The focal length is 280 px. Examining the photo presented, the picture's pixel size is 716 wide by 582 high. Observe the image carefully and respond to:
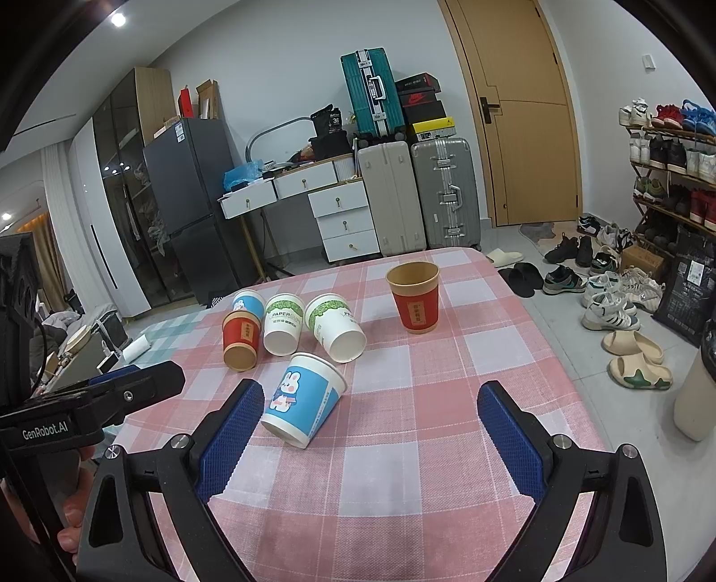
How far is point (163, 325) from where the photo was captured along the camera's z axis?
0.911 meters

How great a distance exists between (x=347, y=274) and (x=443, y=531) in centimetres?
54.9

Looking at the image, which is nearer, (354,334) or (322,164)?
(354,334)

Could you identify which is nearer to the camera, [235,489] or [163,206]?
[235,489]

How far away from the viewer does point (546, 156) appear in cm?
168.4

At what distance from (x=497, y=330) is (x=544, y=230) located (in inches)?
79.35

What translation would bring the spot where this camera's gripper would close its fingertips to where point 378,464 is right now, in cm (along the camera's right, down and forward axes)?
(0.7, 10.9, 10.2)

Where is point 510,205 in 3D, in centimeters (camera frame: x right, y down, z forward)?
(116.9, -86.7, 195.3)

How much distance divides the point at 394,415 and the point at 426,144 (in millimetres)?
1554

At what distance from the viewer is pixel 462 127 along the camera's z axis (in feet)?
5.492

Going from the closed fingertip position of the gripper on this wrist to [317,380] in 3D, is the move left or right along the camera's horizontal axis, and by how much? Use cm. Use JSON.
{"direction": "left", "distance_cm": 5.3}

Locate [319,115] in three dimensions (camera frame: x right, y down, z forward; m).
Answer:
(-0.305, -1.171, 1.339)

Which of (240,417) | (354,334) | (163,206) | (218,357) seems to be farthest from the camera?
(163,206)

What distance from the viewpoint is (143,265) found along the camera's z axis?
6.418 feet

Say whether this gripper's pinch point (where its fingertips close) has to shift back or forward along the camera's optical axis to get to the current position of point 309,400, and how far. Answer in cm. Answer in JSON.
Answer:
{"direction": "forward", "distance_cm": 12.5}

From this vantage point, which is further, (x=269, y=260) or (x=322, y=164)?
(x=269, y=260)

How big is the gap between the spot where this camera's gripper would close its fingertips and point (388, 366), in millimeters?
220

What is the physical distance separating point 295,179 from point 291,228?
68.6 cm

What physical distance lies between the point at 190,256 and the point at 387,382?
209.2 centimetres

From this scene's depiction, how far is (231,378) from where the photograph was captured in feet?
1.287

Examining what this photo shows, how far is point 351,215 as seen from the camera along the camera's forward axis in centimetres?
163.1

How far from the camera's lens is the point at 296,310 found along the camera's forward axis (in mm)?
431

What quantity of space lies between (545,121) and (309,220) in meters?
2.208

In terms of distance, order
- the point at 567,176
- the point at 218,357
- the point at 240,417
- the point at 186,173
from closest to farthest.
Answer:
the point at 240,417 < the point at 218,357 < the point at 186,173 < the point at 567,176

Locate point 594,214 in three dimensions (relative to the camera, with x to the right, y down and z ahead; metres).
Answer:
(2.011, -0.852, 1.724)

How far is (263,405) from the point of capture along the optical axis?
0.365 ft

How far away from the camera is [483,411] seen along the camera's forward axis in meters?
0.106
